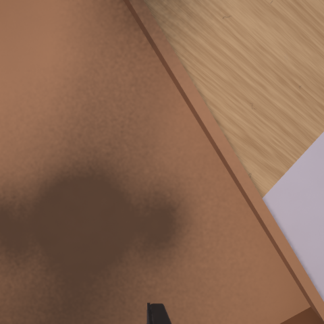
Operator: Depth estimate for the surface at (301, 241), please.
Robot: Approximately 23.3 cm.
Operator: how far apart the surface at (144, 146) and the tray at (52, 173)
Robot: Approximately 5.3 cm.
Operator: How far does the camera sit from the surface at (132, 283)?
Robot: Approximately 22.3 cm.
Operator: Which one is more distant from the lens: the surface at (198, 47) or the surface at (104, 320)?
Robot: The surface at (104, 320).
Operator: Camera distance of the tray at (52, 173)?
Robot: Approximately 20.0 cm.
